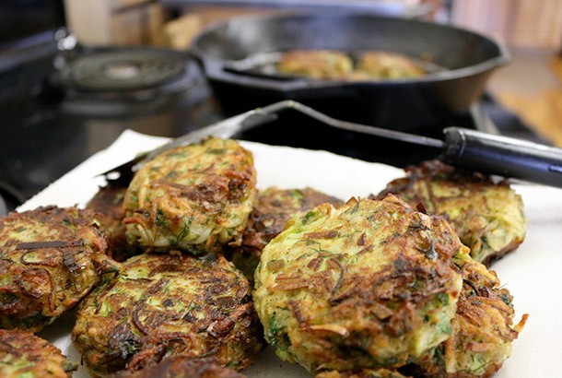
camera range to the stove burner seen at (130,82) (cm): 92.6
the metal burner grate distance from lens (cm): 97.8
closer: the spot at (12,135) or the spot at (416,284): spot at (416,284)
